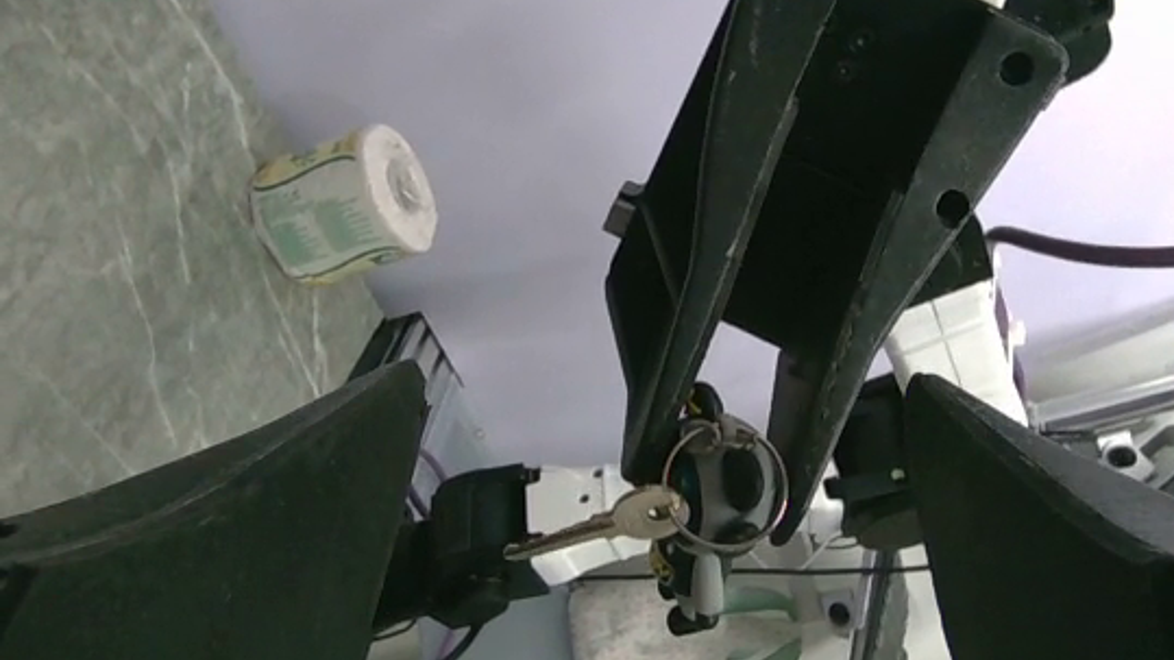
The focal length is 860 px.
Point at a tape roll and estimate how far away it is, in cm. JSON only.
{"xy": [340, 210], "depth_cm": 59.3}
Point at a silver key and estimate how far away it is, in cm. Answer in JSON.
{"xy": [645, 515], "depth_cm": 16.5}
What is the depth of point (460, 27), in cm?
68.5
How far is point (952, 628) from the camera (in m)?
0.120
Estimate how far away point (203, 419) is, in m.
0.498
